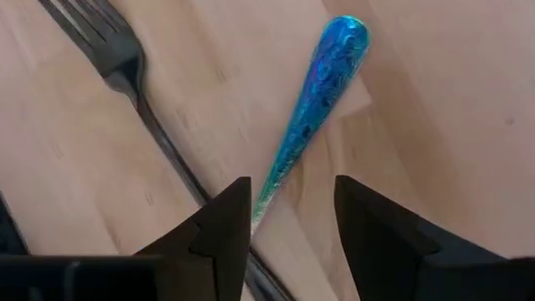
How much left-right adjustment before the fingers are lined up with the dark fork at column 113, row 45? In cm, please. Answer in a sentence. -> The horizontal offset in the image from the tool tip to the dark fork at column 113, row 45 is 7.6 cm to the left.
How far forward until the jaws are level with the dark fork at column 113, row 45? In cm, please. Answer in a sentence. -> The approach-axis offset between the TCP and the dark fork at column 113, row 45 is 4.6 cm.
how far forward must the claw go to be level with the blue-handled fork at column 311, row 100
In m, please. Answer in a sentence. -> Moving straight along its axis, the tool tip reaches the level of the blue-handled fork at column 311, row 100 after 0.019 m.
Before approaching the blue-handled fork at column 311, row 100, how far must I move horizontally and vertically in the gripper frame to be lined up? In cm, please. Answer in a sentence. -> The in-plane displacement from the gripper axis to the blue-handled fork at column 311, row 100 amounts to 0.6 cm to the right and 2.5 cm up.
